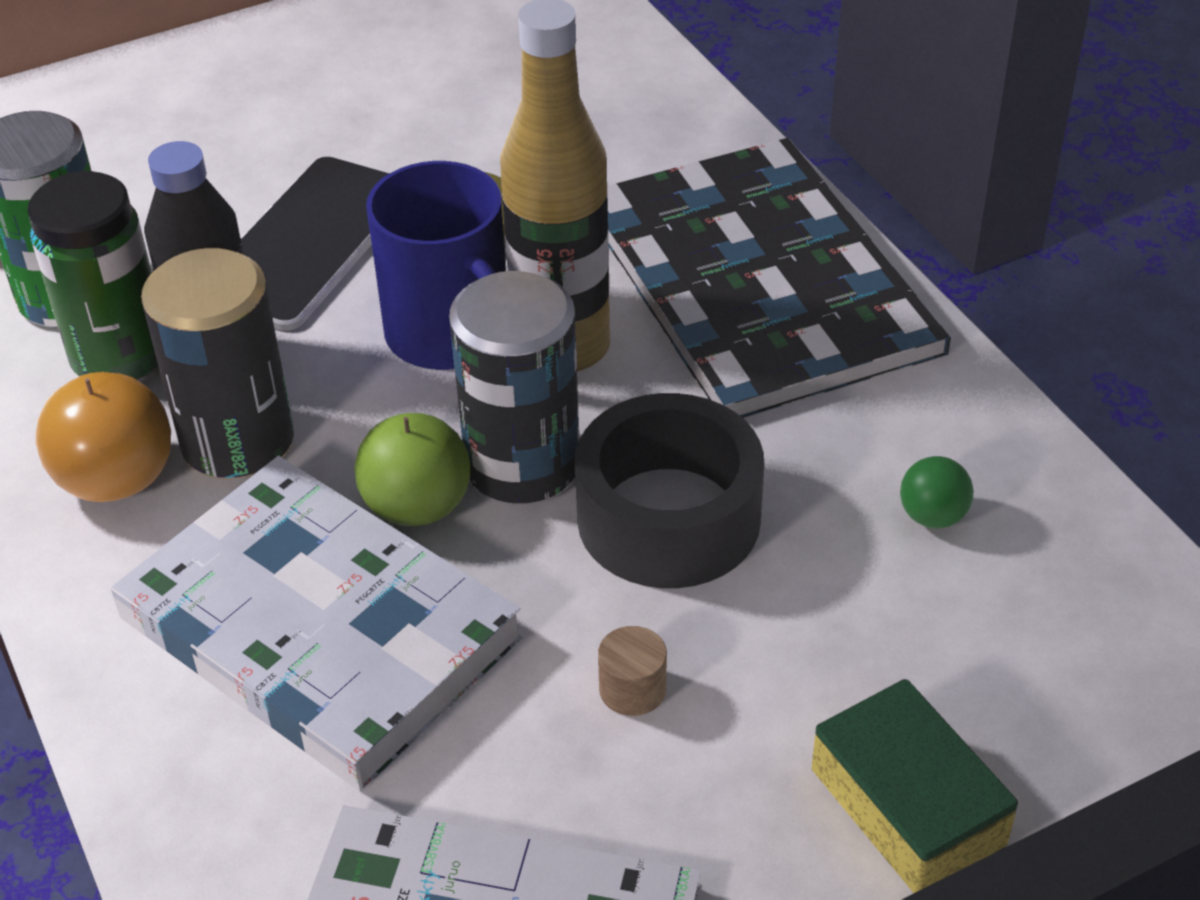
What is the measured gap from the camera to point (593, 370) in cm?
112.2

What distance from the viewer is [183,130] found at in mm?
1302

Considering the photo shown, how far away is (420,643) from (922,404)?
1.124 ft

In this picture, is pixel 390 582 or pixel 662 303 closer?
pixel 390 582

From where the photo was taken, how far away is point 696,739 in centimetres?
93.2

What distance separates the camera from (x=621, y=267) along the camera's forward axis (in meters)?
1.189

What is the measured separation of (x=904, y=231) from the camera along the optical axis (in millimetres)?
2290

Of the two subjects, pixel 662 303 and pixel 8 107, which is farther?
pixel 8 107

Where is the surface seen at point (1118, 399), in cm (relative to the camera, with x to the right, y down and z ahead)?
(57.8, -5.6, 207.7)

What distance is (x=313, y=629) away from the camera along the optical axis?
0.954 m

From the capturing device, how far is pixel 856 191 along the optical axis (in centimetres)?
234.7

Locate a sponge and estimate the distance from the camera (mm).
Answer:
(913, 785), 867 mm

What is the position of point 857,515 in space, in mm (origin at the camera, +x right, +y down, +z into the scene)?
(143, 36, 1036)

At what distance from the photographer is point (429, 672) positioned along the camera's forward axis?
93.3 centimetres

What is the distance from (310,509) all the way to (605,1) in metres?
0.565

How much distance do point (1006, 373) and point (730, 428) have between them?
20.0 cm

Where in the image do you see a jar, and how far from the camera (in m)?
(94, 272), 1.053 m

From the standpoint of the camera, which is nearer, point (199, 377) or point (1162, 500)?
point (199, 377)

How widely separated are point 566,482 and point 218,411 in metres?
0.196
